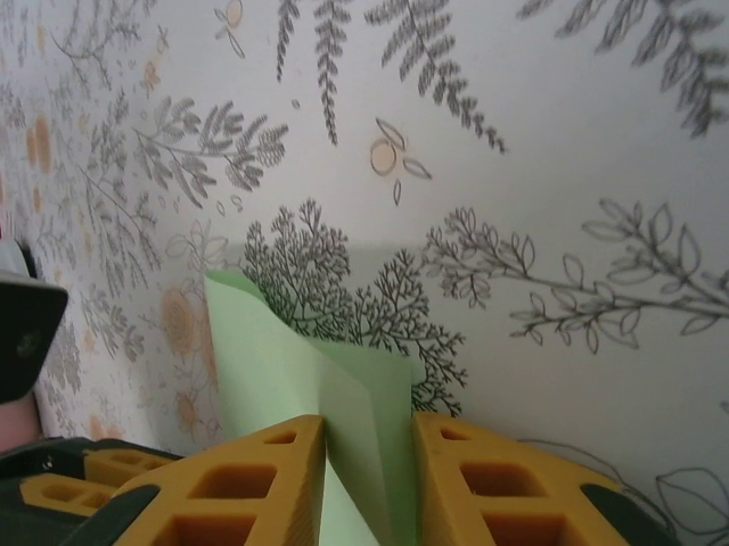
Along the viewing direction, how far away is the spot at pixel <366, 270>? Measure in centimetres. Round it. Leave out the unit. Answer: 10
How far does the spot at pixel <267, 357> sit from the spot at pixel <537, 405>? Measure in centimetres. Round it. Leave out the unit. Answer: 7
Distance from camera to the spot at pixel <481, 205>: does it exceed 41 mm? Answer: Yes.
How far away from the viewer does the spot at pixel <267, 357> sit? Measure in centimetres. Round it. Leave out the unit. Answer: 13
